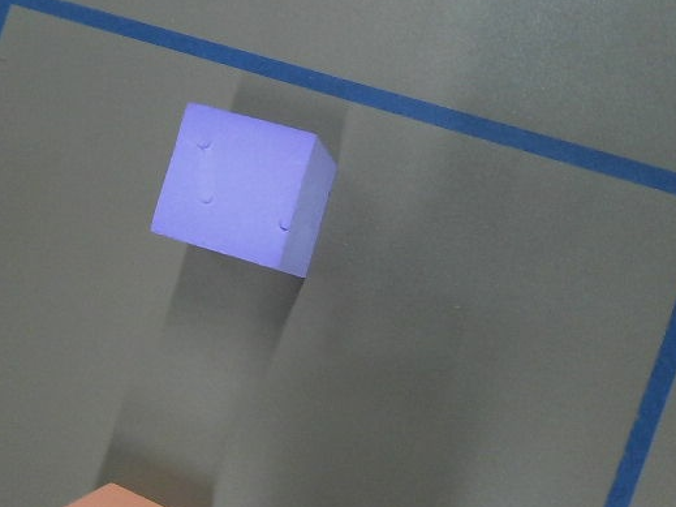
[INFO] depth at the point at (658, 35): 0.299 m
[INFO] depth at the point at (313, 90): 0.320 m
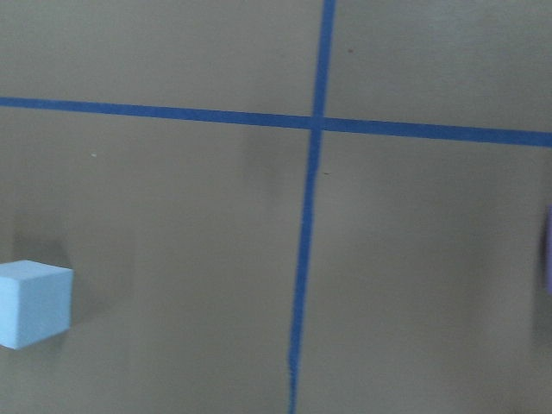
[INFO] depth at the point at (65, 46): 0.381 m
[INFO] depth at the point at (151, 214): 0.359 m
